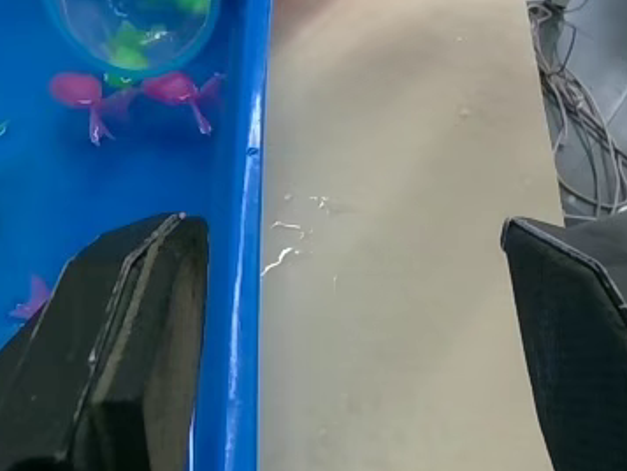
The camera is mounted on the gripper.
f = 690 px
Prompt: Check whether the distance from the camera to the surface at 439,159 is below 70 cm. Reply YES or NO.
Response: YES

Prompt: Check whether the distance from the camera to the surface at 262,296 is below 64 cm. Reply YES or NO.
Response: YES

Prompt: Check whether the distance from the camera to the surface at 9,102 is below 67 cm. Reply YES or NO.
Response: YES

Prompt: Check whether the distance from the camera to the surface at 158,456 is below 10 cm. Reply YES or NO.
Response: YES

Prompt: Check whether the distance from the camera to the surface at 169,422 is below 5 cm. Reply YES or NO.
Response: NO

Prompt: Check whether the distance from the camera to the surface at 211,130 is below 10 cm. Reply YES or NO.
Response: NO

